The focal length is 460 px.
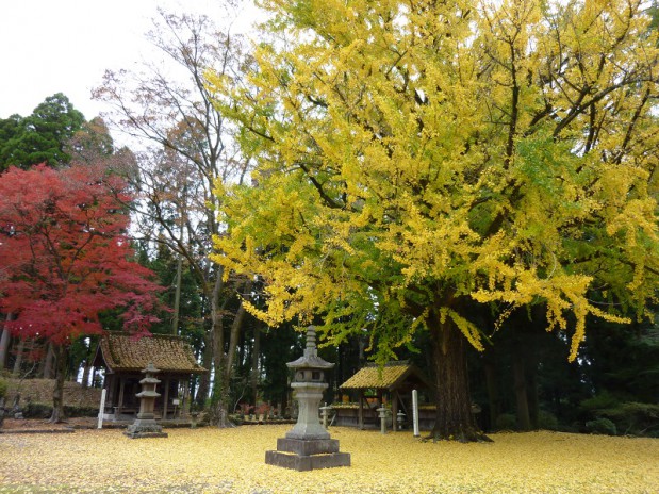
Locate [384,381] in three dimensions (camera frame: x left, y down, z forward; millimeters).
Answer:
(-1588, 3863, 13289)

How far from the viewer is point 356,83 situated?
298 inches

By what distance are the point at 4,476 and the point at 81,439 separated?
496cm

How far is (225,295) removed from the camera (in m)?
18.3

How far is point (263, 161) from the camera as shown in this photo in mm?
8070

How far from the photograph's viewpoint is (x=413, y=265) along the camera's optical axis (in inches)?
230

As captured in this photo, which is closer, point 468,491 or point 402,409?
point 468,491

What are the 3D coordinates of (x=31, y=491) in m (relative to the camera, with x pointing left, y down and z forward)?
(3.14, 2.57, 4.88)

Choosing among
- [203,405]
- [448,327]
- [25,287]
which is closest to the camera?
[448,327]

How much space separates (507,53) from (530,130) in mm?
1342

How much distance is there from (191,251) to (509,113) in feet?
41.6

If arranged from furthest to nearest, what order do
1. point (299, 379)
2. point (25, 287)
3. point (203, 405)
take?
point (203, 405) > point (25, 287) > point (299, 379)

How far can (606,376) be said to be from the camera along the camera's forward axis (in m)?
13.5

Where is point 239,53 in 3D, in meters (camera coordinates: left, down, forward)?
(2.80, -5.99, 14.35)

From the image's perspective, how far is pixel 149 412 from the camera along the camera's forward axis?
11562mm

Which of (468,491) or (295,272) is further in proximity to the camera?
(295,272)

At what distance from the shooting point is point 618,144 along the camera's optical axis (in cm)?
692

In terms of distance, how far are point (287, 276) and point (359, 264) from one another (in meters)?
1.35

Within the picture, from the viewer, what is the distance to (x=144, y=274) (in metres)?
16.2

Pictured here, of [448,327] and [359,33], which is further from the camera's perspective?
[448,327]

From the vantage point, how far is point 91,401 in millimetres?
16938

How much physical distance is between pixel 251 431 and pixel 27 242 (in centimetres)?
886

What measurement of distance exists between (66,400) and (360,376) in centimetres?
1065
